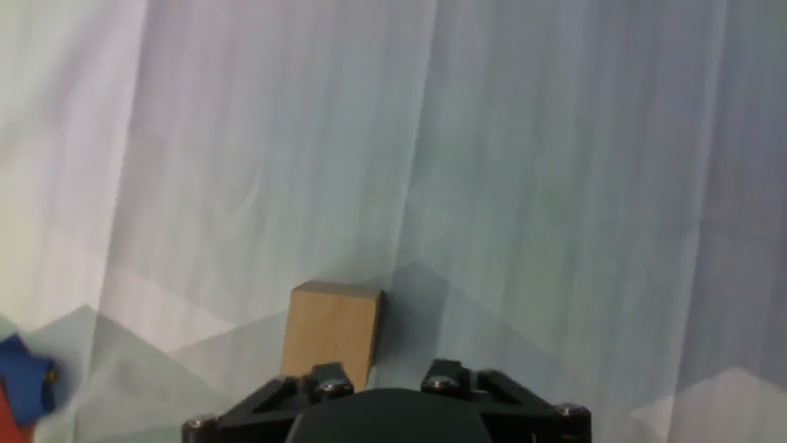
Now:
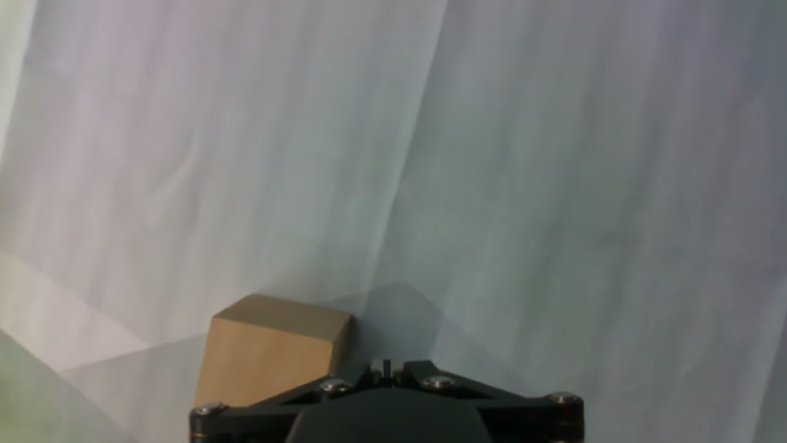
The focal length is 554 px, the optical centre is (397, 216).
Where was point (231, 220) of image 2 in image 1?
[289, 229]
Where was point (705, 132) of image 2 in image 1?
[623, 134]
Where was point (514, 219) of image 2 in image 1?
[494, 209]
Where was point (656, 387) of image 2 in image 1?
[609, 322]
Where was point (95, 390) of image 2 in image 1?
[196, 365]
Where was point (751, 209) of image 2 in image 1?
[663, 186]
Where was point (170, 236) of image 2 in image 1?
[245, 244]
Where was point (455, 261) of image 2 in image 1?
[454, 243]
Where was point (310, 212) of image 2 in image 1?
[346, 217]
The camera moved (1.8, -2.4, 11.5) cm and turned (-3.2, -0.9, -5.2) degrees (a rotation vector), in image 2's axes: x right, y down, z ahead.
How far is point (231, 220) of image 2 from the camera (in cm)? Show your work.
Match in image 1: (289, 229)
Lens distortion: small
Corrected for the turn = (289, 229) rotated by (3.2, 0.9, 5.2) degrees = (299, 189)
Disparity in x = 299 − 231 = 68 px
Pixels from centre = 299 − 397 = -98 px
Depth = (focal length × move right − pixels from centre × move ahead) / disparity = (554 × 1.8 − (-98) × 11.5) / 68 = (997.2 − (-1127)) / 68 = 2124.2 / 68 = 31.2 cm
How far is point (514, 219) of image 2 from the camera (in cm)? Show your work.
Match in image 1: (494, 209)
Lens distortion: small
Corrected for the turn = (494, 209) rotated by (3.2, 0.9, 5.2) degrees = (505, 187)
Disparity in y = 187 − 219 = -32 px
Pixels from centre = 187 − 216 = -29 px
Depth = (focal length × move down − pixels from centre × move ahead) / disparity = (554 × (-2.4) − (-29) × 11.5) / (-32) = (-1329.6 − (-333.5)) / (-32) = -996.1 / (-32) = 31.1 cm
